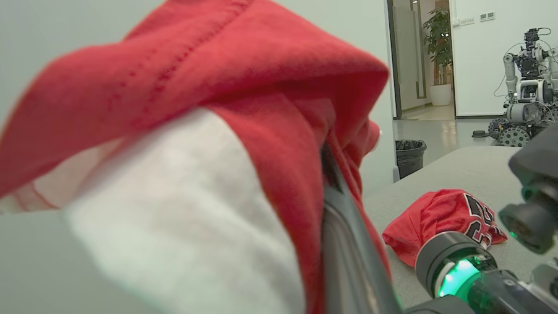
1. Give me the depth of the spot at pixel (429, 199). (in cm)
51.9 centimetres
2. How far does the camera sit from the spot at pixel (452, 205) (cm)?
49.4 centimetres
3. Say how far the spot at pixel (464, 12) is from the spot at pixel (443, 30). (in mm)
468 millimetres
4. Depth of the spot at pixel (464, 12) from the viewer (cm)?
355.9 centimetres
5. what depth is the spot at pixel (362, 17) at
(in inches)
50.1 inches
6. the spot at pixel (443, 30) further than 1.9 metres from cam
yes
